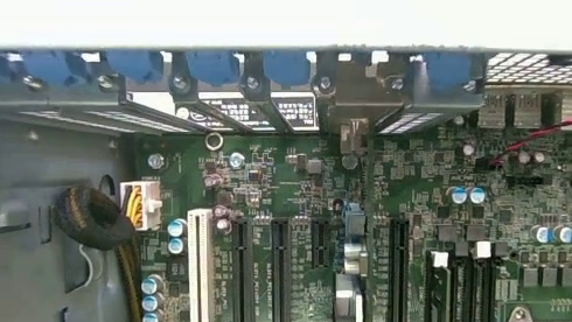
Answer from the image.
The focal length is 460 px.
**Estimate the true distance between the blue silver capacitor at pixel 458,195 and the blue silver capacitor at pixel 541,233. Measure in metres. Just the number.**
0.049

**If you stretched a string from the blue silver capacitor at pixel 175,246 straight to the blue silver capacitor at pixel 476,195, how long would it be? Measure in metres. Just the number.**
0.155

